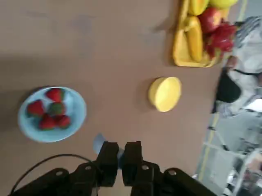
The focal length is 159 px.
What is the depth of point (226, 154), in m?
2.478
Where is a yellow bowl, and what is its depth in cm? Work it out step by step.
Pixel: (165, 93)
Edge pixels: (164, 76), (164, 112)
Span in the image = 112 - 76 = 36 px
Actual span ≈ 11.8 cm
Distance = focal length × actual span / span in the image = 159 × 11.8 / 36 = 52.1 cm
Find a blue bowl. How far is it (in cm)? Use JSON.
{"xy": [53, 113], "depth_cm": 33.2}
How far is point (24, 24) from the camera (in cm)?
27.9
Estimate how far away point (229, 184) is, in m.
2.511
